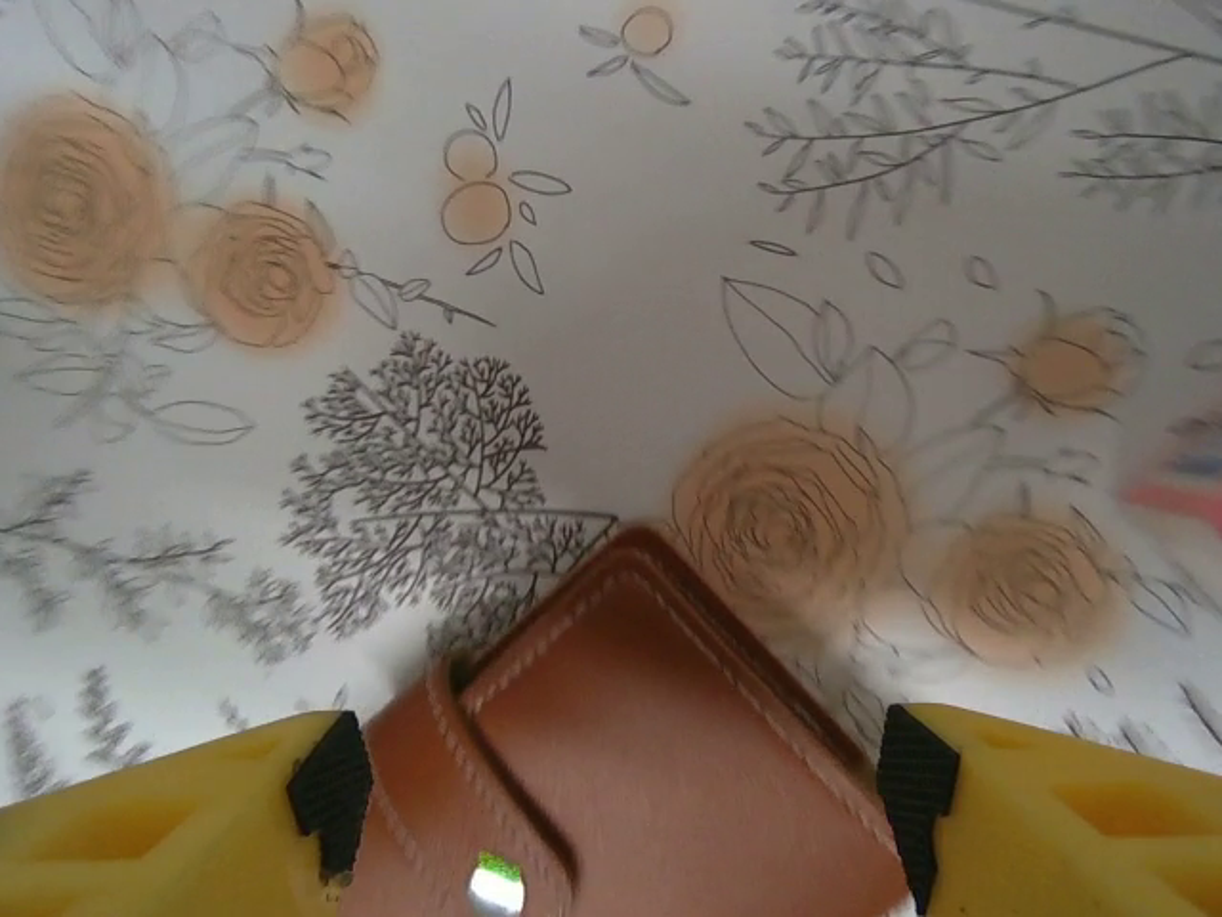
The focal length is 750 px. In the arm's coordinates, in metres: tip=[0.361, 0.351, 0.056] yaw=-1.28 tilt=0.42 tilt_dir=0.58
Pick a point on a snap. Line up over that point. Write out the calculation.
Snap: pixel (497, 883)
Spot straight below the gripper: (642, 682)
Offset right in the picture ≈ -0.023 m
Offset up in the picture ≈ -0.033 m
Picture right, in the arm's axes = (cos(yaw), sin(yaw)) = (cos(-1.28), sin(-1.28)) = (0.287, -0.958)
Picture up, in the arm's axes = (-sin(yaw), cos(yaw)) = (0.958, 0.287)
Move = offset right · picture right + offset up · picture up = -0.023 · (0.287, -0.958) + (-0.033) · (0.958, 0.287) = (-0.038, 0.013) m
Goal = tip + move = (0.361, 0.351) + (-0.038, 0.013) = (0.323, 0.364) m
Distance to move = √((-0.038)² + 0.013²) = 0.040 m
Lined up to begin with (within 0.02 m)? 0.040 ≥ 0.02, so no
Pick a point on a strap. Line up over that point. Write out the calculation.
Strap: pixel (451, 765)
Spot straight below the gripper: (642, 682)
Offset right in the picture ≈ -0.030 m
Offset up in the picture ≈ -0.014 m
Picture right, in the arm's axes = (cos(yaw), sin(yaw)) = (cos(-1.28), sin(-1.28)) = (0.287, -0.958)
Picture up, in the arm's axes = (-sin(yaw), cos(yaw)) = (0.958, 0.287)
Move = offset right · picture right + offset up · picture up = -0.030 · (0.287, -0.958) + (-0.014) · (0.958, 0.287) = (-0.022, 0.025) m
Goal = tip + move = (0.361, 0.351) + (-0.022, 0.025) = (0.339, 0.376) m
Distance to move = √((-0.022)² + 0.025²) = 0.033 m
Lined up to begin with (within 0.02 m)? 0.033 ≥ 0.02, so no
